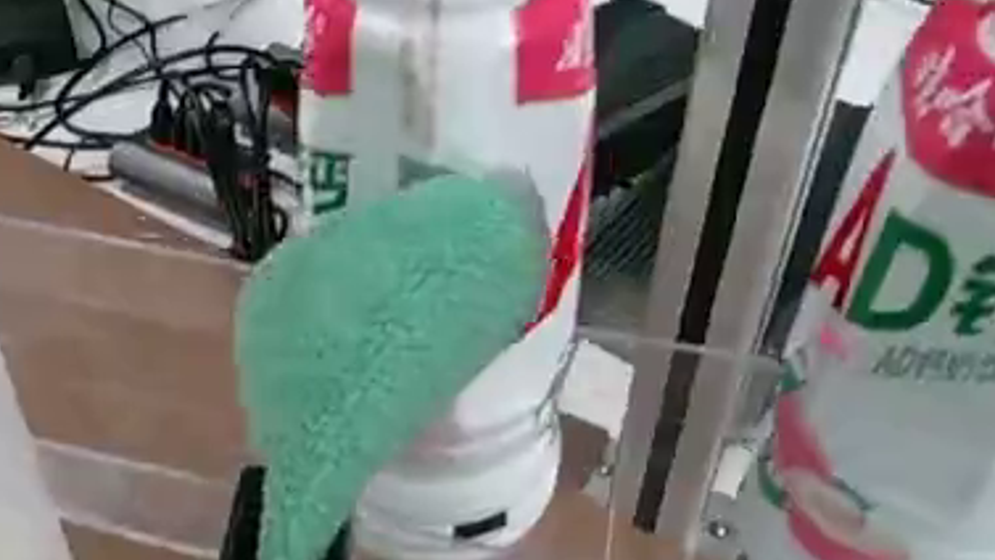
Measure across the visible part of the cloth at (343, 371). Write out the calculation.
Real size ≈ 3.5 cm
Edges: (242, 292), (421, 432)
Apparent size = √((421 - 242)² + (432 - 292)²) = 227 px
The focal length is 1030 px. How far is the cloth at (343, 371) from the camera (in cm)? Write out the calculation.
Distance = focal length · real size / apparent size = 1030 · 3.5 / 227 = 15.9 cm
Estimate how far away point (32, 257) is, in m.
0.329
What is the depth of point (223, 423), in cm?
35.3
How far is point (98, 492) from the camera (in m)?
0.262
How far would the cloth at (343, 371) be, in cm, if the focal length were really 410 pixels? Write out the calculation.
Distance = focal length · real size / apparent size = 410 · 3.5 / 227 = 6.3 cm
